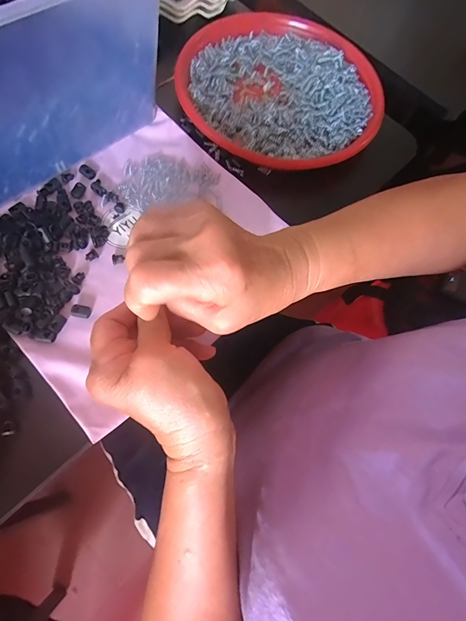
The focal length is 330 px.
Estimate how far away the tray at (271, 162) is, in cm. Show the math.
Edges: (175, 90), (383, 90)
Actual size ≈ 24.3 cm
Size in the image = 383 - 175 = 208 px
Depth = focal length · actual size / size in the image = 330 · 24.3 / 208 = 38.6 cm
